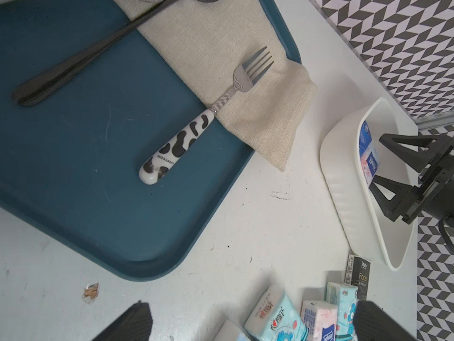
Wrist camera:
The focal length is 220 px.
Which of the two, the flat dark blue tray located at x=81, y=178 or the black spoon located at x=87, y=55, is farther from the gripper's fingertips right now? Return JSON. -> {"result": "black spoon"}
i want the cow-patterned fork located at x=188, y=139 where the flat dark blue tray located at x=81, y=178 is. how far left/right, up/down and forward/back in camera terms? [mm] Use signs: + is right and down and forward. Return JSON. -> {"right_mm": -67, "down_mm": 32, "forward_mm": -36}
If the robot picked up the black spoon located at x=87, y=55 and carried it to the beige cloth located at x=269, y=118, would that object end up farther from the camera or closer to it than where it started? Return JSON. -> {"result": "farther"}
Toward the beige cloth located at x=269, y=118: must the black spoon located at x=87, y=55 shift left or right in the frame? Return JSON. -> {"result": "right"}
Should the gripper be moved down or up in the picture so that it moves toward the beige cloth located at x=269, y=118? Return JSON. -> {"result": "up"}
